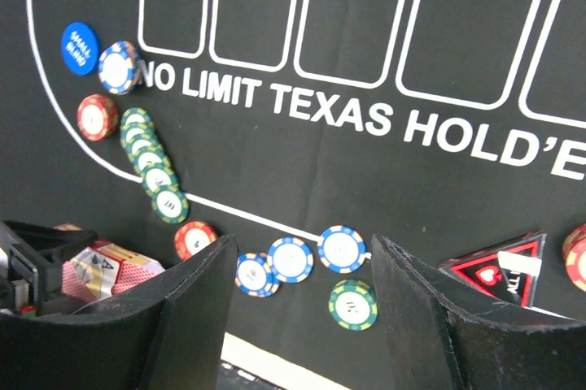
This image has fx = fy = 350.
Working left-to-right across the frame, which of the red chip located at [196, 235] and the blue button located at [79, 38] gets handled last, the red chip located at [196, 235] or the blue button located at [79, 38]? the red chip
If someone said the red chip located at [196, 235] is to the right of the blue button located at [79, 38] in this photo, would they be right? yes
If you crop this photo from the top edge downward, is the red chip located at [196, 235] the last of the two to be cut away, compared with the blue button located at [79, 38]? yes
